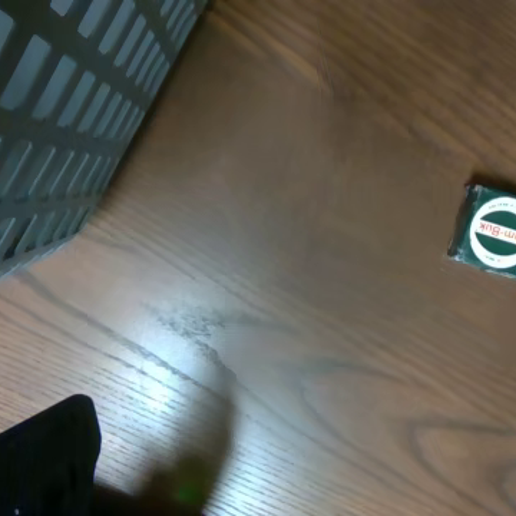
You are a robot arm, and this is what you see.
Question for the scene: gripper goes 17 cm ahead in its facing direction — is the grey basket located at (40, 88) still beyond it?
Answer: no
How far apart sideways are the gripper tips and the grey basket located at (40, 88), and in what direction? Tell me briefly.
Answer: Something like 10.2 cm to the left.
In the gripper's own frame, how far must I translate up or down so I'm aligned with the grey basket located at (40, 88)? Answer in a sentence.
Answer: Move the gripper 5.4 cm up.
